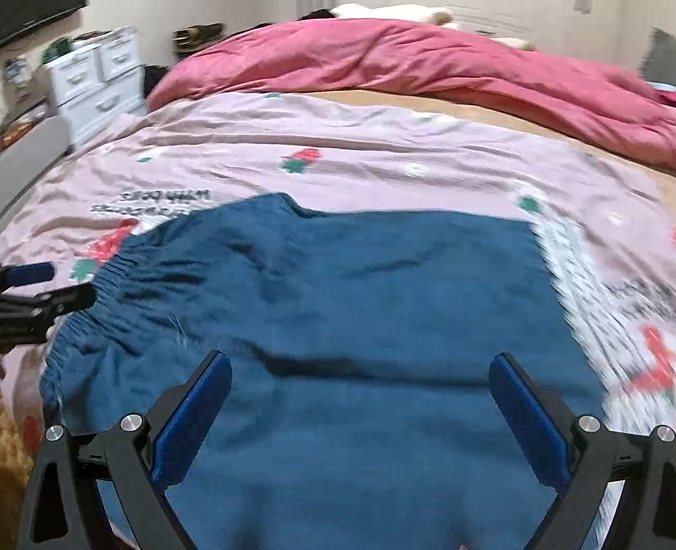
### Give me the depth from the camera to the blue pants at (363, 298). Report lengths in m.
0.252 metres

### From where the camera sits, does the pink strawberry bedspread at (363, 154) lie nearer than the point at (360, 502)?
No

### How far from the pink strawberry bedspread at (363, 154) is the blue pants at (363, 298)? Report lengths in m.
0.242 metres

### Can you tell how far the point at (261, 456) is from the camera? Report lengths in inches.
6.5 inches

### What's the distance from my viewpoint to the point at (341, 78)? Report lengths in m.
0.683 metres

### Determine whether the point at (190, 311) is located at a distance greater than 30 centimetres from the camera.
No

